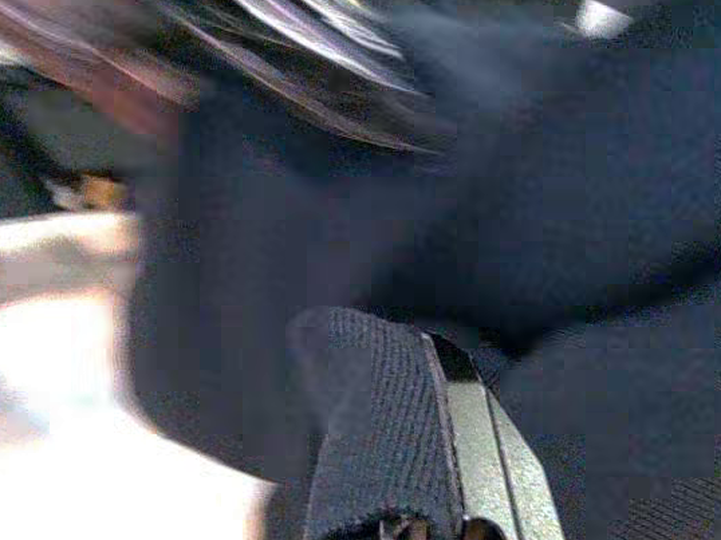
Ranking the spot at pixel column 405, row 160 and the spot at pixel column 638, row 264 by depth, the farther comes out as the spot at pixel column 405, row 160.
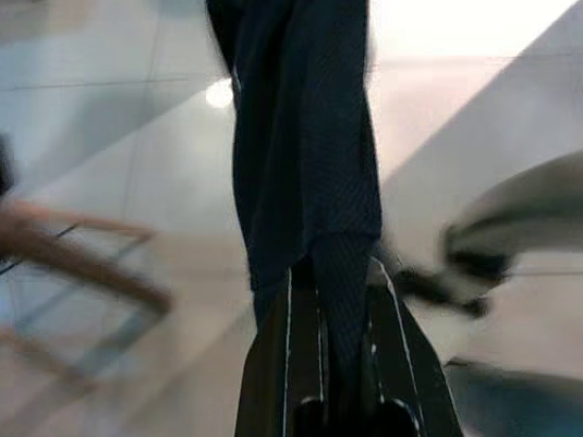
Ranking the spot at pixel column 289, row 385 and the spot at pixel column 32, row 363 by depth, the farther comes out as the spot at pixel column 32, row 363.
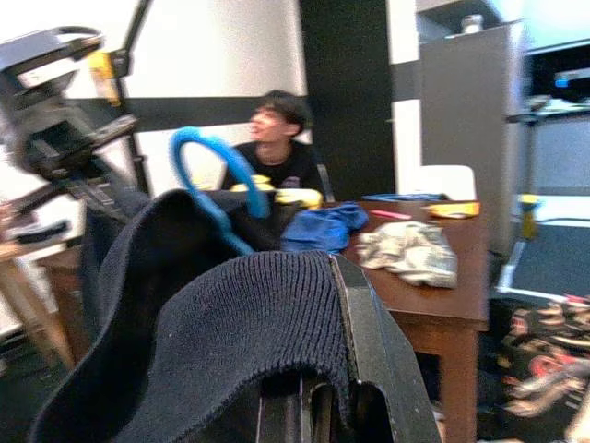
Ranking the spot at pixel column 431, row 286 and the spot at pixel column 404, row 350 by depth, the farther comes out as the spot at pixel column 431, row 286.
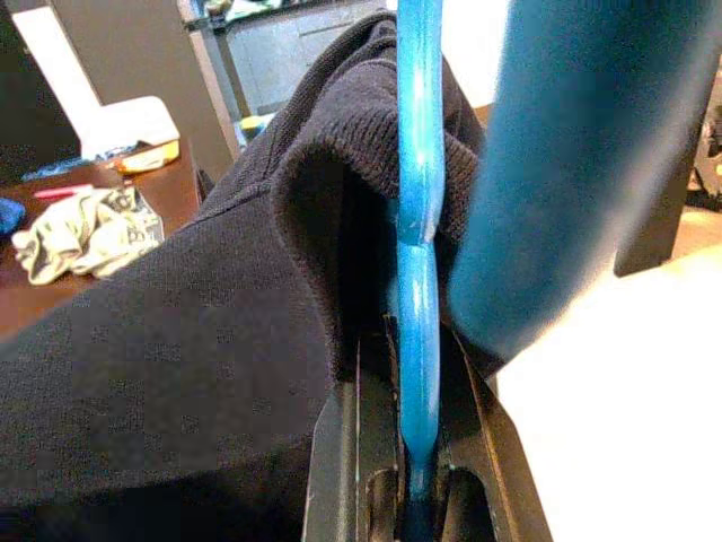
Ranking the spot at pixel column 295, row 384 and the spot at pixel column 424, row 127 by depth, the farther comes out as the spot at pixel column 295, row 384.
